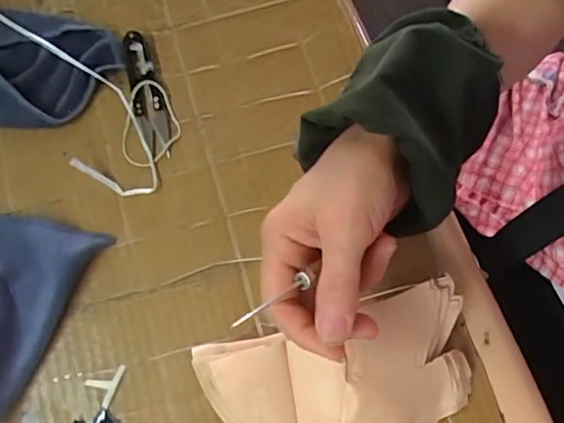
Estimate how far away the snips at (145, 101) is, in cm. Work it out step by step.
Edge pixels: (134, 30), (161, 156)
True size ≈ 9.7 cm
Size in pixels = √((161 − 134)² + (156 − 30)²) = 129 px
Focal length ≈ 570 px
Depth = focal length × true size ÷ size in pixels = 570 × 9.7 ÷ 129 = 42.9 cm
